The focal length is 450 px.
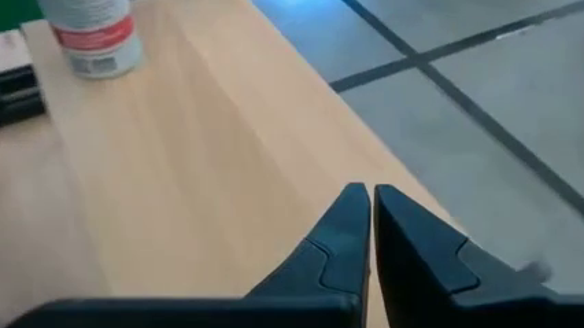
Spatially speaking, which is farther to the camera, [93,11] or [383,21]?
[383,21]

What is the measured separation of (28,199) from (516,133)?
1651mm

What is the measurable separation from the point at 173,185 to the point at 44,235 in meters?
0.215

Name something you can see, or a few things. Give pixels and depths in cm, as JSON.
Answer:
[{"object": "small raised shelf", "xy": [204, 135], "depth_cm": 32.9}]

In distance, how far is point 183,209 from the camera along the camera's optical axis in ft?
0.947

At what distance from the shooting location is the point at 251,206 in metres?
0.290

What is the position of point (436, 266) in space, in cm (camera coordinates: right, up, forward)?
(2.2, -1.5, 6.6)

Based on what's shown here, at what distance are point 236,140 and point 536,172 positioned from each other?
4.998 feet

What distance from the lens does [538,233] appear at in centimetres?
137.8

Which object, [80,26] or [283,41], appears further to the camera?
[283,41]

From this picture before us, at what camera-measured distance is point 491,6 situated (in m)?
2.267

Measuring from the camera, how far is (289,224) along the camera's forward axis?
0.282m

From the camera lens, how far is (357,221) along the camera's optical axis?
83 millimetres

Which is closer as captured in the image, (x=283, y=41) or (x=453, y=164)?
(x=283, y=41)

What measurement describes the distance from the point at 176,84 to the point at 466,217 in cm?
126.3

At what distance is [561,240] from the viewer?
1364 millimetres

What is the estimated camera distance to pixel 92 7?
0.320m

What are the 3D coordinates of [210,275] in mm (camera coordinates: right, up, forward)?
(-45, -62, 262)
